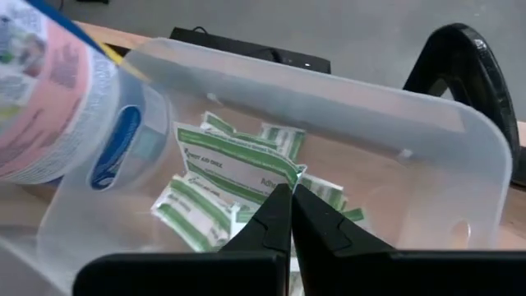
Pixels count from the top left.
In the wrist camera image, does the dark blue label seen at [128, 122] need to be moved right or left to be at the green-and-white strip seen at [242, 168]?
right

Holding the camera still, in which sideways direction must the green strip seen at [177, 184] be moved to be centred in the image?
right

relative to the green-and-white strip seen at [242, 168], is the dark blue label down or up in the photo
up

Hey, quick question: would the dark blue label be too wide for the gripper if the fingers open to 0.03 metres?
no

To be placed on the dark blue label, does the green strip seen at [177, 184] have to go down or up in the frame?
up

